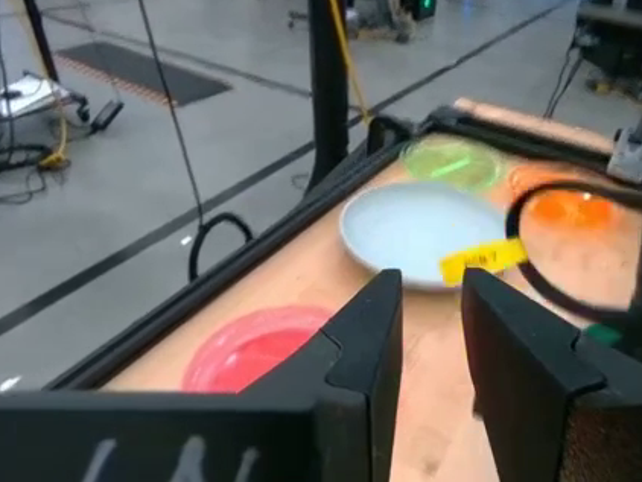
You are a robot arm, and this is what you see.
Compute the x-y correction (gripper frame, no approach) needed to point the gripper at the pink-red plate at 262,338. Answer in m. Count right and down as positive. [-0.120, 0.197]
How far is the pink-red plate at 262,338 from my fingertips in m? 0.358
